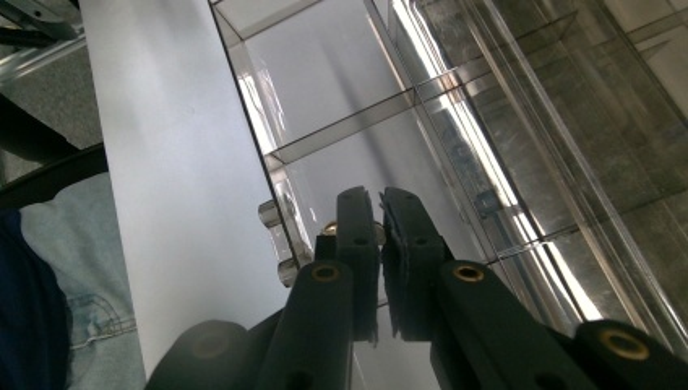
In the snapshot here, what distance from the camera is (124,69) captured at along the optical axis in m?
0.268

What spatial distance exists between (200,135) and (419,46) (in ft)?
0.529

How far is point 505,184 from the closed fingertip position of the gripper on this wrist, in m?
0.121

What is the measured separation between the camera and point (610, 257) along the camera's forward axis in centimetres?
10.2

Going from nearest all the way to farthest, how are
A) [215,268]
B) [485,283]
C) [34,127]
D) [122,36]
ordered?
1. [485,283]
2. [215,268]
3. [122,36]
4. [34,127]

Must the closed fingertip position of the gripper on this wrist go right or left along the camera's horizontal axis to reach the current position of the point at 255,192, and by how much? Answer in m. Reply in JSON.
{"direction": "left", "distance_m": 0.066}

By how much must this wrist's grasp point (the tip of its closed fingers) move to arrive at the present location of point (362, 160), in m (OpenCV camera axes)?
(0.003, -0.028, 0.112)

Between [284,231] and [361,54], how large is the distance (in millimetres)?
154

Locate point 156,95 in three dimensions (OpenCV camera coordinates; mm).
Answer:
(-138, -73, 259)

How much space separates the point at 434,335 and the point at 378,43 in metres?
0.211

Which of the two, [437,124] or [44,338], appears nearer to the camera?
[437,124]

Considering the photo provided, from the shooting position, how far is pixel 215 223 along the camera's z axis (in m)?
0.231

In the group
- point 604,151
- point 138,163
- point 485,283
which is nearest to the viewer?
point 485,283

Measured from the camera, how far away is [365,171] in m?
0.223

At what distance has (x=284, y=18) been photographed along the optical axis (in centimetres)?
25.6

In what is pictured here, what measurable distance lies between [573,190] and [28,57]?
1.599 meters

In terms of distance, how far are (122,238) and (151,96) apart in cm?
10.4

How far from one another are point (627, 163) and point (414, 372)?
0.535ft

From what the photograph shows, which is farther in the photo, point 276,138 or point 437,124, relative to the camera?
point 276,138

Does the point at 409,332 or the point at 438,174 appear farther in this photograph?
the point at 438,174

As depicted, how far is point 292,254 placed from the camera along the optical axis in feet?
0.445

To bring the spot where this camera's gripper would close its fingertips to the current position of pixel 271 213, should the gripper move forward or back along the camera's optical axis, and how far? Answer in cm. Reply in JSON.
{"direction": "forward", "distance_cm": 2.9}

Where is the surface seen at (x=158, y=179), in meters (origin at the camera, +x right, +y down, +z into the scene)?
(-0.129, -0.010, 0.244)

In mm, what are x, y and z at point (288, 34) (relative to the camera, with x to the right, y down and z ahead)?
(-40, -115, 253)

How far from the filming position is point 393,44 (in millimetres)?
238

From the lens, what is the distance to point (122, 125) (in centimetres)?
25.8

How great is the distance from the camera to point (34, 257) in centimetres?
32.0
